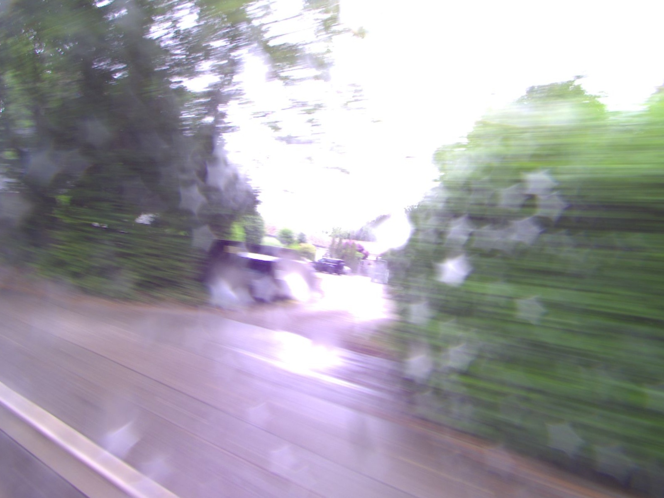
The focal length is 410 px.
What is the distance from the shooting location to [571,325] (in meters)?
2.94

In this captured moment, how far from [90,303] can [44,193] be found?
346 centimetres

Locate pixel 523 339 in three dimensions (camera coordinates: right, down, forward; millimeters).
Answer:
(1496, 682, 3165)

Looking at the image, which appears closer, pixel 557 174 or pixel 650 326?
pixel 650 326

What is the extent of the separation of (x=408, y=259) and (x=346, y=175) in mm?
7142

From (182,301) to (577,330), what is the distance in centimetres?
882

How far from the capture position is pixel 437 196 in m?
4.31

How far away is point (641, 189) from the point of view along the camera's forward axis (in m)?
2.77

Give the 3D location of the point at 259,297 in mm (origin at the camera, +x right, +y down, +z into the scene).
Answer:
(-2544, 1639, 14242)

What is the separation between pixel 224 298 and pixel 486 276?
8.93 meters

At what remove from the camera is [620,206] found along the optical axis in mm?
2845

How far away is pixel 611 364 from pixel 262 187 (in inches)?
383

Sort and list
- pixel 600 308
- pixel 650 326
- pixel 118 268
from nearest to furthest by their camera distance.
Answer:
1. pixel 650 326
2. pixel 600 308
3. pixel 118 268

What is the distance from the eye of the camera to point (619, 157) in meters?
2.84

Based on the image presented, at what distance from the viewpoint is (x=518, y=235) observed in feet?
11.3

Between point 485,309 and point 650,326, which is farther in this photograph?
point 485,309

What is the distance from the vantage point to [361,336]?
8.98 metres

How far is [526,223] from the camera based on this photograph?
3348 mm

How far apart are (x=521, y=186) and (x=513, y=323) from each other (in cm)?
114

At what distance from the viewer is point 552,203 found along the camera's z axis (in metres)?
3.18

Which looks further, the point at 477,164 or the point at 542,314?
the point at 477,164

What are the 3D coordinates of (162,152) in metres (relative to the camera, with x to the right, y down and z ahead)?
(-3.83, -2.09, 9.29)

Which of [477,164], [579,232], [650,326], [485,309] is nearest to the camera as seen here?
[650,326]
